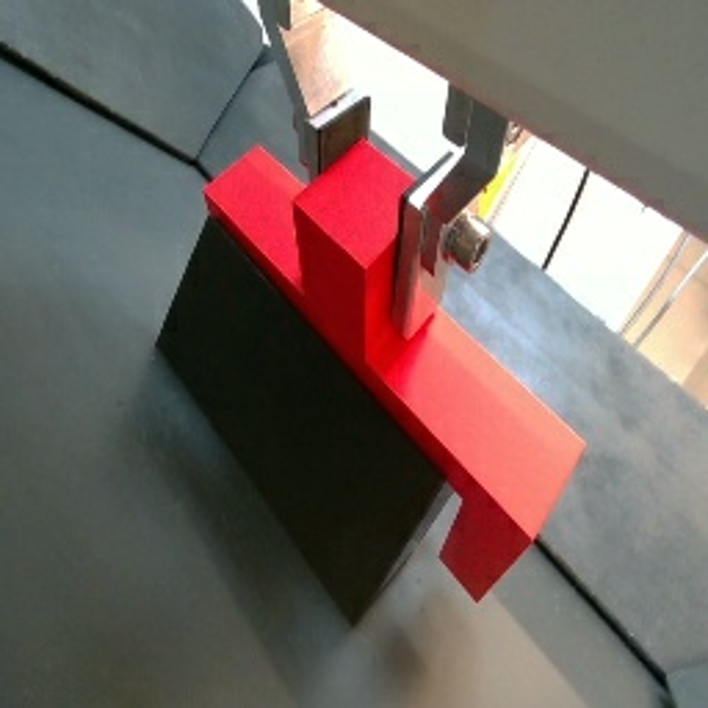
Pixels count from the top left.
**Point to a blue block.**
Not visible

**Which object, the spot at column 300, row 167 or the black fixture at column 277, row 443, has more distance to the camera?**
The spot at column 300, row 167

